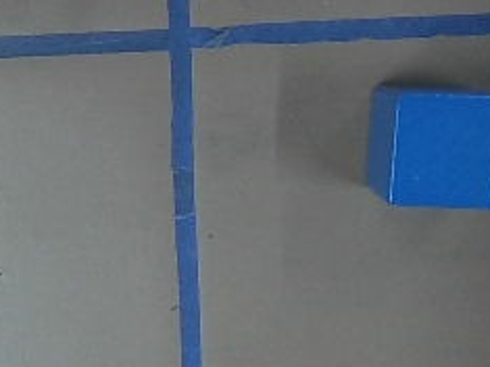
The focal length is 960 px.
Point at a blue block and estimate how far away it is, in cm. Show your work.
Location: (434, 140)
Opposite edges: (432, 206), (442, 89)
Apparent span = sqrt((442 - 432)**2 + (206 - 89)**2) = 117 px
True span ~ 5.0 cm
Depth = focal length * true span / apparent span = 960 * 5.0 / 117 = 41.0 cm
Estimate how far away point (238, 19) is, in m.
0.451
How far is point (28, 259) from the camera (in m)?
0.474
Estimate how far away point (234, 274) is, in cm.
47.7
